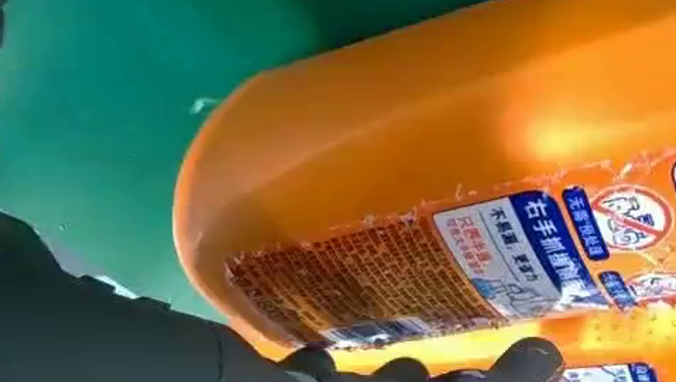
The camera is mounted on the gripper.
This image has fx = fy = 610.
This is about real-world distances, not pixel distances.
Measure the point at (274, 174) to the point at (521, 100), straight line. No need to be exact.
6 centimeters
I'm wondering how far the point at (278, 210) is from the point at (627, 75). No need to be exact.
8 centimeters
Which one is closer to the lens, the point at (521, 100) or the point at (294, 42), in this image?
the point at (521, 100)
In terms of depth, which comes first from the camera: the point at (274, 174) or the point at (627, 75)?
the point at (627, 75)
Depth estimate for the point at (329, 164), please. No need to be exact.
13 centimeters
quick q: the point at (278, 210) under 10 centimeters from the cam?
nope
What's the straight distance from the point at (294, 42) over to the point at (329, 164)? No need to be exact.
5 centimeters
